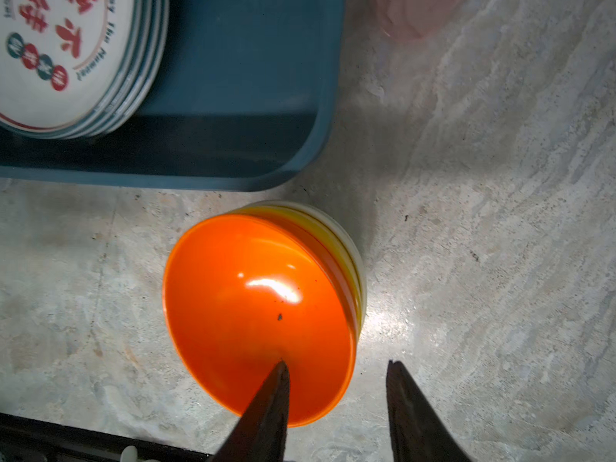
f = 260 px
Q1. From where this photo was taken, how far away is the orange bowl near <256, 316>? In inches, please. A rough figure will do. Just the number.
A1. 6

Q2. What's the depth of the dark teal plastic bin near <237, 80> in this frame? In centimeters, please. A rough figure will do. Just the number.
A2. 22

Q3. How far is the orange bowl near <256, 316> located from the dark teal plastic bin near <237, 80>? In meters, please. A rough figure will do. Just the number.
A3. 0.17

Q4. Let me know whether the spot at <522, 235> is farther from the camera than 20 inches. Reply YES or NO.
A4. NO

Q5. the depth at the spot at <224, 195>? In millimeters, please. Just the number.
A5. 240

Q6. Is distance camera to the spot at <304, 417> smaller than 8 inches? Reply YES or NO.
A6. YES

